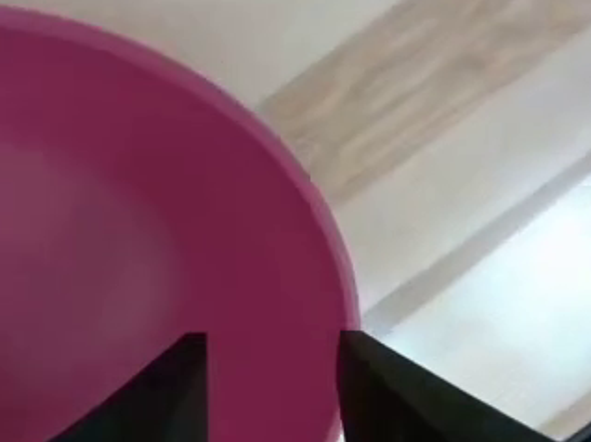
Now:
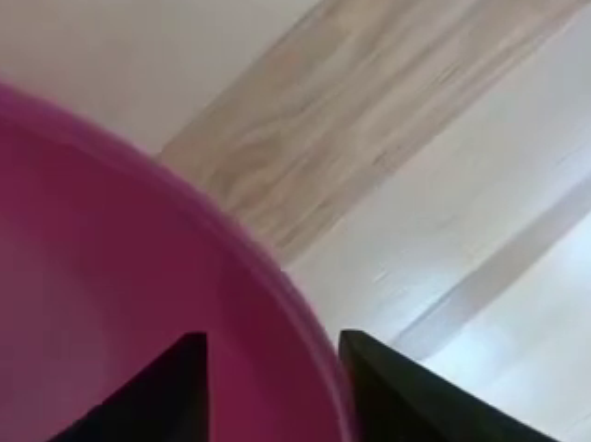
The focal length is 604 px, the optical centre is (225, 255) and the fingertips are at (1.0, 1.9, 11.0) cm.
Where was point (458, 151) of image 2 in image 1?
[414, 179]
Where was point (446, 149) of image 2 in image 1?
[406, 176]
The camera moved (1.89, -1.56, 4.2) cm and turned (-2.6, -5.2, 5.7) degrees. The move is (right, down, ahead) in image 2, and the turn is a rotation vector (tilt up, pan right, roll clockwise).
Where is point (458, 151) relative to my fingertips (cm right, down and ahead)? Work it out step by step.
Match in image 1: (414, 179)
Lens distortion: small
Corrected for the turn = (414, 179) rotated by (2.6, 5.2, -5.7) degrees = (467, 126)
Shift in y = 126 - 151 = -25 px
Pixels from centre = 126 - 255 = -129 px
Depth = (focal length * move down - pixels from centre * move ahead) / shift = (604 * (-1.56) - (-129) * 4.2) / (-25) = (-942.24 - (-541.8)) / (-25) = -400.44 / (-25) = 16.0 cm
Right of the camera = (x - centre x) * depth / focal length = (458 - 225) * 16.0 / 604 = 6.2 cm
Down from the camera = (y - centre y) * depth / focal length = (151 - 255) * 16.0 / 604 = -2.8 cm
Offset = (right, down, depth) - fingertips = (6.2, -2.8, 16.0) - (1.0, 1.9, 11.0) = (5.2, -4.7, 5.0) cm
Would closing now pinch that exact spot? no
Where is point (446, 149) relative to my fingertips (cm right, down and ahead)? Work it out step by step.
Match in image 1: (406, 176)
Lens distortion: small
Corrected for the turn = (406, 176) rotated by (2.6, 5.2, -5.7) degrees = (459, 124)
Shift in y = 124 - 149 = -25 px
Pixels from centre = 124 - 255 = -131 px
Depth = (focal length * move down - pixels from centre * move ahead) / shift = (604 * (-1.56) - (-131) * 4.2) / (-25) = (-942.24 - (-550.2)) / (-25) = -392.04 / (-25) = 15.7 cm
Right of the camera = (x - centre x) * depth / focal length = (446 - 225) * 15.7 / 604 = 5.7 cm
Down from the camera = (y - centre y) * depth / focal length = (149 - 255) * 15.7 / 604 = -2.8 cm
Offset = (right, down, depth) - fingertips = (5.7, -2.8, 15.7) - (1.0, 1.9, 11.0) = (4.7, -4.7, 4.7) cm
Would closing now pinch that exact spot? no
